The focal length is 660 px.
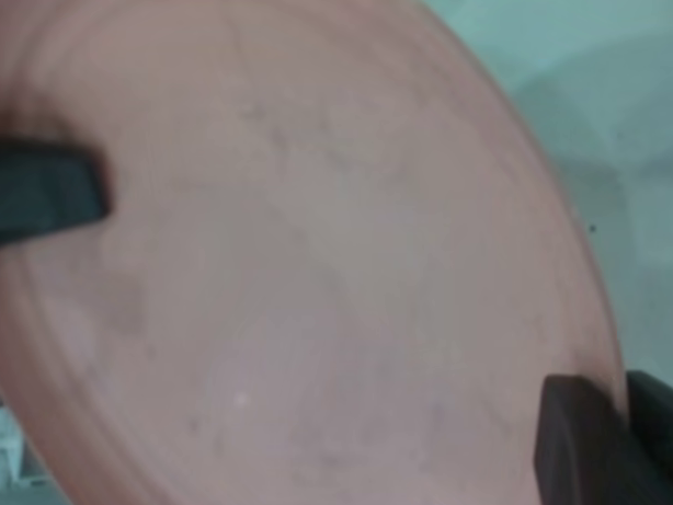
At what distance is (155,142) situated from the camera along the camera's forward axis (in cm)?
18.5

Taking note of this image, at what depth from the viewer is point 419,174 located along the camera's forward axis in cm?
14.7

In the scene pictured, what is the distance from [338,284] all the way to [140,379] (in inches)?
3.23

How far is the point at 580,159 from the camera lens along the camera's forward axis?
9.11 inches

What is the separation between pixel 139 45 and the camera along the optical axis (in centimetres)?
17.7

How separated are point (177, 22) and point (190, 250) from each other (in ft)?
0.202

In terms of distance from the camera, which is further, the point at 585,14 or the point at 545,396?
the point at 585,14

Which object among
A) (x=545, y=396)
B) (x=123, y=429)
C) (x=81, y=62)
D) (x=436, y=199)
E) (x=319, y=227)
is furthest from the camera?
(x=123, y=429)

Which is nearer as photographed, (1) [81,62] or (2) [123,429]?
(1) [81,62]

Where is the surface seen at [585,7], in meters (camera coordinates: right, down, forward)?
(0.085, -0.084, 0.232)

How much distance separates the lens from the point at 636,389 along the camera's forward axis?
11.9cm

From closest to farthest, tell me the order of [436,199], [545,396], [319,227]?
1. [545,396]
2. [436,199]
3. [319,227]

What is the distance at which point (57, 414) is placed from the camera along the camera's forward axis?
0.716 feet

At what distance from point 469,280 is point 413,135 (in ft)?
0.111

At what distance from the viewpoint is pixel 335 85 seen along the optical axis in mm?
152

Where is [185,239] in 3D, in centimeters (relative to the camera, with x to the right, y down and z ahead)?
(-4.3, -0.4, 19.1)

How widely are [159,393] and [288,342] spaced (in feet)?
0.178

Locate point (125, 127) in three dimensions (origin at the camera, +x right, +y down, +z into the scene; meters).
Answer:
(-0.059, -0.035, 0.189)

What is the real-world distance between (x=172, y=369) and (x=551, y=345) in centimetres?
11.7

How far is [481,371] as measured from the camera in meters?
0.148

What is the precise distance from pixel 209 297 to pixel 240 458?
4.8cm

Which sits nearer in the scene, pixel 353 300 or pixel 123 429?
pixel 353 300

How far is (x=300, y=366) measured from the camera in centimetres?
18.0
